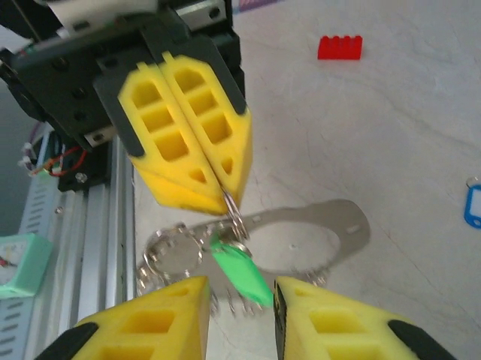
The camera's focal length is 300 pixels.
What is the forward (approach-axis) distance from the jaw tips to the teal clock? Roughly is fine.
Roughly 172 mm

The teal clock, left or right of the fingertips, and how much? Roughly is fine.
Left by 224 mm

